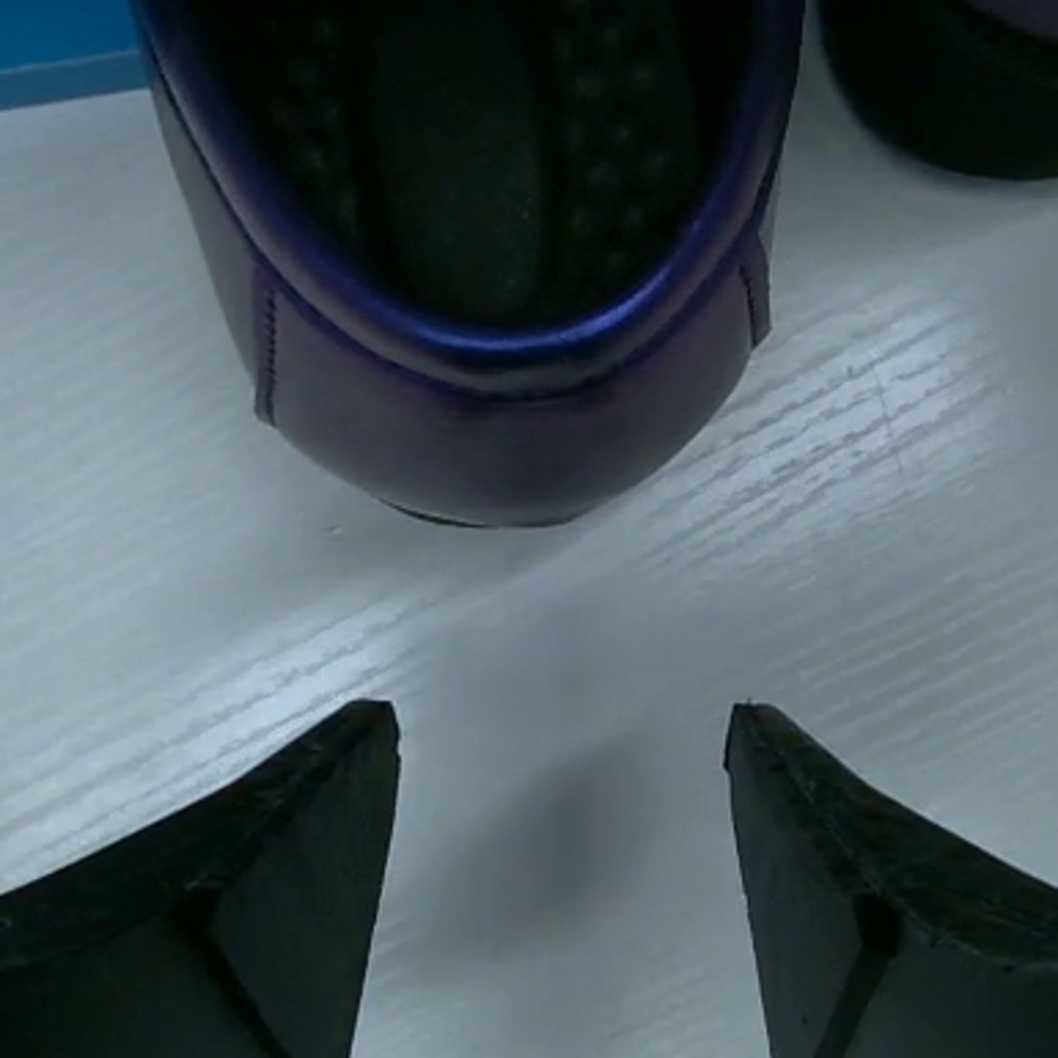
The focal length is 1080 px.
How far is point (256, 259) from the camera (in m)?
0.110
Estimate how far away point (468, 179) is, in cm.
15.5
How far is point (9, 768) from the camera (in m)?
0.195
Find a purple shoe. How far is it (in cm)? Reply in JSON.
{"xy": [504, 355], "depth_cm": 10.1}
